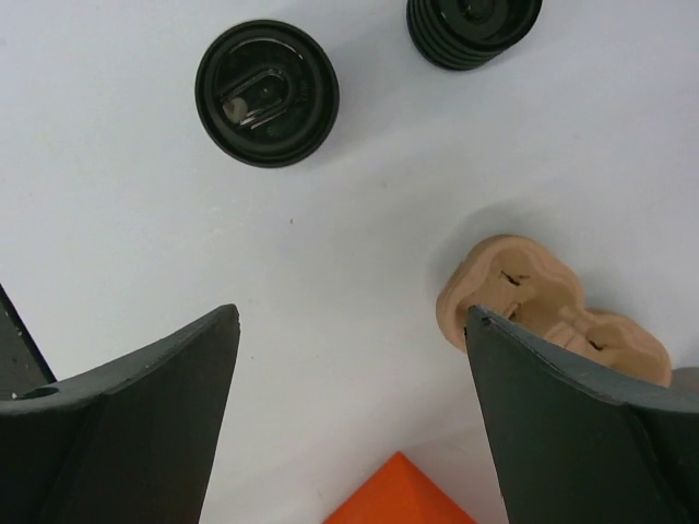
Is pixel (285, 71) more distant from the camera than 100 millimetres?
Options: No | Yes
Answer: Yes
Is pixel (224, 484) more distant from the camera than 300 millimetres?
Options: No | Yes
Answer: Yes
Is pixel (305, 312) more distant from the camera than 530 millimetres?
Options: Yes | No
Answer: No
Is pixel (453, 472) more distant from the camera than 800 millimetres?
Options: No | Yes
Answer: No
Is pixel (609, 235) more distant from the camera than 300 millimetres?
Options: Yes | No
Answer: Yes
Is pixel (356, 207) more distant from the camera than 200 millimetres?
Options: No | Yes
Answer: Yes
